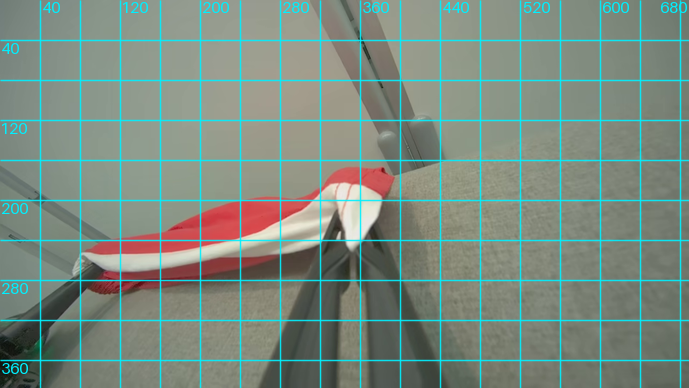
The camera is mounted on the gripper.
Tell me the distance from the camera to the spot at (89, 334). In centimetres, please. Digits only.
23.0
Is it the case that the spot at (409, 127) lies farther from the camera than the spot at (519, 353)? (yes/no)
yes
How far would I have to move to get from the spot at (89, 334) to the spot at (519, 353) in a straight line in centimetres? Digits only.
33.4
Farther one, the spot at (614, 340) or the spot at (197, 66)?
spot at (197, 66)
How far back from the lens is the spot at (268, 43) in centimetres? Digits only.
40.1
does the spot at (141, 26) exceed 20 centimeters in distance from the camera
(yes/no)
yes
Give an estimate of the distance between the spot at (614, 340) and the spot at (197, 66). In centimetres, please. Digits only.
55.0
